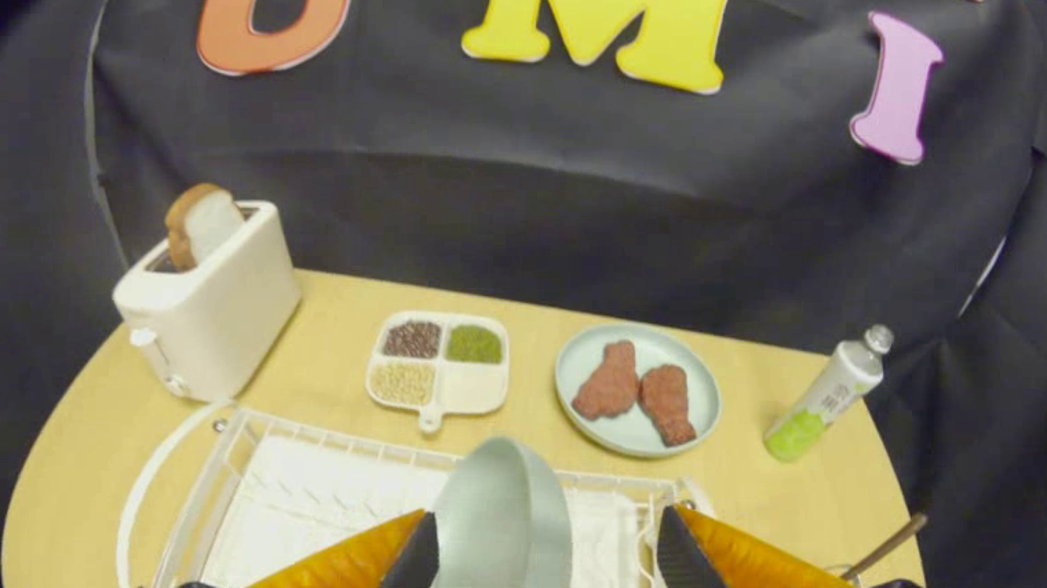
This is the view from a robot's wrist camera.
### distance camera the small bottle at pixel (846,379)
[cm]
Depth: 37 cm.

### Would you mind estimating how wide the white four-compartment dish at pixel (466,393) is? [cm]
Probably around 16 cm.

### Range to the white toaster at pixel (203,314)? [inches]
It's 12 in away.

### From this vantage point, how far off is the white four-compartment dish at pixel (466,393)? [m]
Roughly 0.46 m.

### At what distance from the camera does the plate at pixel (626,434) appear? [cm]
The plate at pixel (626,434) sits about 46 cm away.

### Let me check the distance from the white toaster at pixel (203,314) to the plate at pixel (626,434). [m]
I get 0.45 m.

